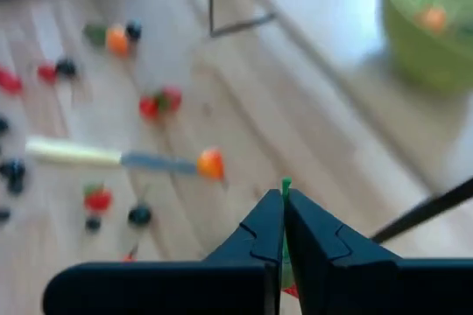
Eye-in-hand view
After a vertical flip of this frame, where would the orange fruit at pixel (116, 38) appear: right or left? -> Left.
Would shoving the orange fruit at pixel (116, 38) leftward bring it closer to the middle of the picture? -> No.
